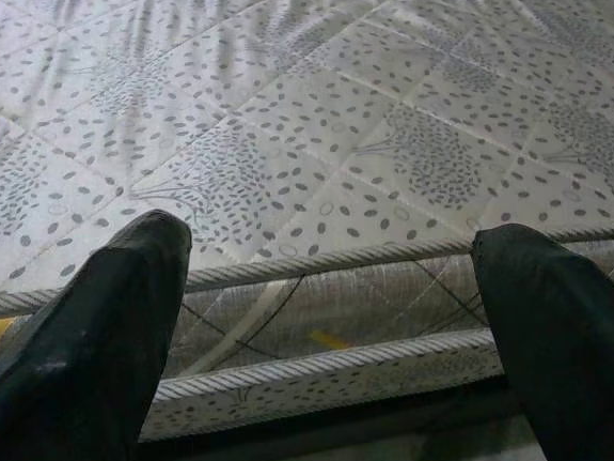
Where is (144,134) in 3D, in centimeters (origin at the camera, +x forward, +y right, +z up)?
(31.8, -12.1, 7.2)

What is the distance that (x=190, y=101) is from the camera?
34.5cm

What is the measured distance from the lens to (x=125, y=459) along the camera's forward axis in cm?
7.1

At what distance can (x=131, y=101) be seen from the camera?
33.9cm

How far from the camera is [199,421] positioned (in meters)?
0.347

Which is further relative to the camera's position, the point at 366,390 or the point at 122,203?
the point at 366,390

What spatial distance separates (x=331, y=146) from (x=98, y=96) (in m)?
0.190

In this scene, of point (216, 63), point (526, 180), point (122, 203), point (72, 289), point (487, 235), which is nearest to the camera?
point (72, 289)

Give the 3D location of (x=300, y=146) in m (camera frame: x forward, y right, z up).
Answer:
(0.325, -0.005, 0.063)

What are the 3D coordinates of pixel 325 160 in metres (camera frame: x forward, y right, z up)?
(0.318, 0.013, 0.051)

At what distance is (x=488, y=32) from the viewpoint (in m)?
0.455

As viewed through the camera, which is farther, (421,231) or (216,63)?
(216,63)

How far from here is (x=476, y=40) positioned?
1.453ft

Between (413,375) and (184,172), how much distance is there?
24.0 centimetres

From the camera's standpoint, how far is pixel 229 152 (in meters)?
0.314

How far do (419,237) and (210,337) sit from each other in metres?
0.145

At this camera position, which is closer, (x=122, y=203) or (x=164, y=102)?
(x=122, y=203)

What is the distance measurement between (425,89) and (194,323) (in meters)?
0.278

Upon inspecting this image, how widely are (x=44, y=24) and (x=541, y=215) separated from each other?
0.456 metres

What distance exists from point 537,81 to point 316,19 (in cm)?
22.2

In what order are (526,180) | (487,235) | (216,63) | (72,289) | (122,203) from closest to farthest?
1. (72,289)
2. (487,235)
3. (122,203)
4. (526,180)
5. (216,63)

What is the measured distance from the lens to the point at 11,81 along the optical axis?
0.341m

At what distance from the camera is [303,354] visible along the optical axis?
0.942ft
